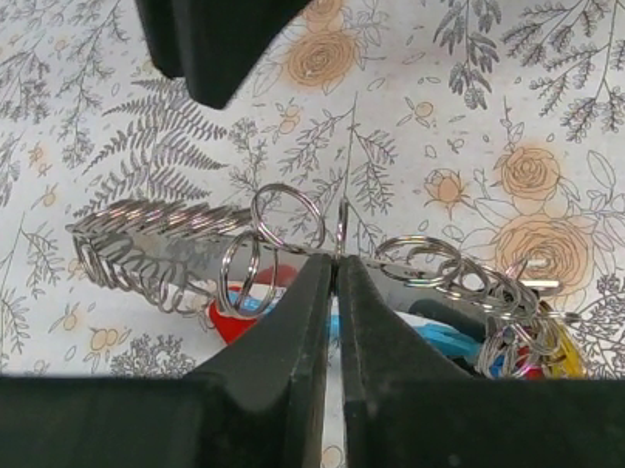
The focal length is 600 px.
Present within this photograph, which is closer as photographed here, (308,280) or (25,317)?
(308,280)

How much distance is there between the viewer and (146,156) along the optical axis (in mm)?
362

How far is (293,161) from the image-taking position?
32.0 centimetres

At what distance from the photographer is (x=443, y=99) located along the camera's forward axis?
0.30 metres

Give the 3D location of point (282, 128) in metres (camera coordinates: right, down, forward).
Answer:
(-0.016, -0.058, 0.332)

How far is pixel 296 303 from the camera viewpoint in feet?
0.36

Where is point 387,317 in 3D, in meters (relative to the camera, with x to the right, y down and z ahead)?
(0.013, 0.014, 0.103)

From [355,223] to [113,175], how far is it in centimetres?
16.1

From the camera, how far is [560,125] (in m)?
0.27

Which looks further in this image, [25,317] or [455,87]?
[25,317]

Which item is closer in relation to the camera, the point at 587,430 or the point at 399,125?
the point at 587,430

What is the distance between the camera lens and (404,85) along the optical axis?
0.31m

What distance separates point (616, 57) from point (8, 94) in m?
0.40

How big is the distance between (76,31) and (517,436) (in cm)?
47.5

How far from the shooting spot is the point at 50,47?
0.44 m

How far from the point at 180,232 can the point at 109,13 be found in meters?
0.33

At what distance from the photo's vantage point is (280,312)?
106 millimetres

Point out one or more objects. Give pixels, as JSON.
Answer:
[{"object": "keyring", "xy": [288, 215]}]
